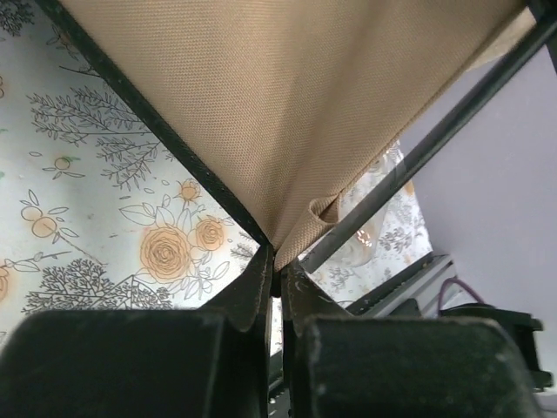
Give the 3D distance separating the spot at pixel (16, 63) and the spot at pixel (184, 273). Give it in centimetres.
approx 17.2 cm
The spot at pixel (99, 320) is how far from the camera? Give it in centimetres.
Approximately 3.4 cm.
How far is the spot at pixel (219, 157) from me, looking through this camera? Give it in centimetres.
About 13.1 cm.
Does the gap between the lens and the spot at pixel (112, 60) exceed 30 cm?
No
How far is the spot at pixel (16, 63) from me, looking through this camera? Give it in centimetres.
Its depth is about 20.7 cm.
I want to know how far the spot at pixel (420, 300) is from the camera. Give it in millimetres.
The spot at pixel (420, 300) sits about 514 mm away.
